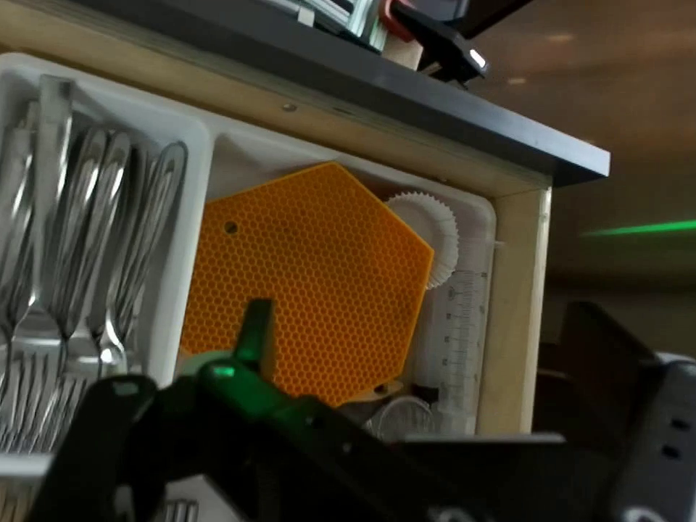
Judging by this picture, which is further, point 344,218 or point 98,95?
point 344,218

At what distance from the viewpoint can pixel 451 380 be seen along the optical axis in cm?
41.0

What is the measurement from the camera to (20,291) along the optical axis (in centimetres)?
29.2

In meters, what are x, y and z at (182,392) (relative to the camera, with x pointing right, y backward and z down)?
(-0.036, -0.113, 0.029)

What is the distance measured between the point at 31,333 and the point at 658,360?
29.7 cm

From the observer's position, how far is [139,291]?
32.4 cm

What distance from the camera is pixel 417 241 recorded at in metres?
0.407

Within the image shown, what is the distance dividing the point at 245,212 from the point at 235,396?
261mm

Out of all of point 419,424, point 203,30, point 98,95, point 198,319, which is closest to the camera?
point 203,30

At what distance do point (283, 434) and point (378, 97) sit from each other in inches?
10.30

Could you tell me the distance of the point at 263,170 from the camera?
1.234 ft

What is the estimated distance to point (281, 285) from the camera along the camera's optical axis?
36.5cm

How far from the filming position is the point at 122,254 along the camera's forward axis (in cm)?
32.1

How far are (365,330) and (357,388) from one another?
0.137 ft

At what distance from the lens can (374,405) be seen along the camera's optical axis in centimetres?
41.0

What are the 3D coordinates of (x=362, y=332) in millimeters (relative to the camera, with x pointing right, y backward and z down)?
(10, -390, 52)

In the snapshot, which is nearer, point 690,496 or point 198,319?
point 690,496

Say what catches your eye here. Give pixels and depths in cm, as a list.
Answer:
- forks (38, 334): 29.0 cm
- divider (189, 239): 32.1 cm
- pleated paper cup (442, 235): 41.1 cm
- orange mat (312, 283): 37.5 cm
